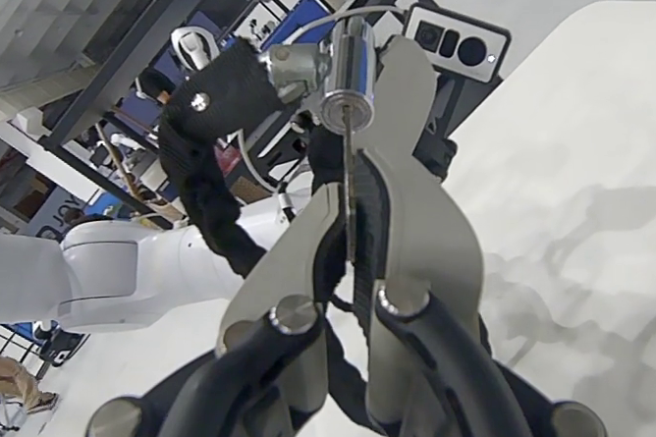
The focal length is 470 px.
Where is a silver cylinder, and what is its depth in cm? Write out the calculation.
Location: (352, 71)
Edges: (327, 74), (375, 76)
Apparent span = sqrt((375 - 327)^2 + (76 - 74)^2) = 48 px
Physical span ≈ 1.6 cm
Depth = focal length * physical span / apparent span = 470 * 1.6 / 48 = 15.7 cm
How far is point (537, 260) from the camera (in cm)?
42.5
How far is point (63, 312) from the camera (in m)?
0.454
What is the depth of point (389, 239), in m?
0.102
